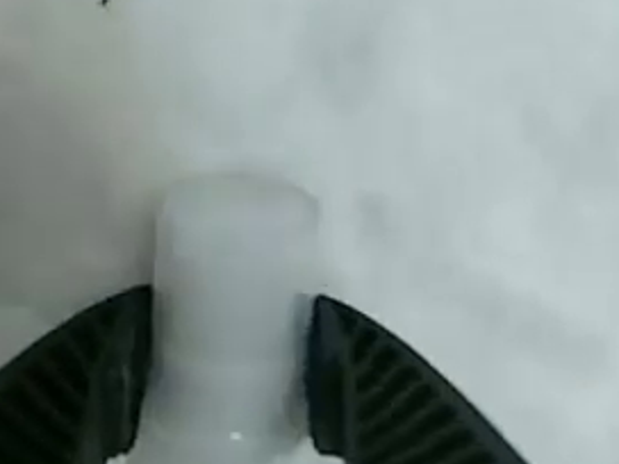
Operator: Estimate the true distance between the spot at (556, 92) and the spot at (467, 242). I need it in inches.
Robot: 0.8
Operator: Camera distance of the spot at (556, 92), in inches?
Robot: 4.5
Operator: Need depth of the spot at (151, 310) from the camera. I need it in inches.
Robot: 5.0
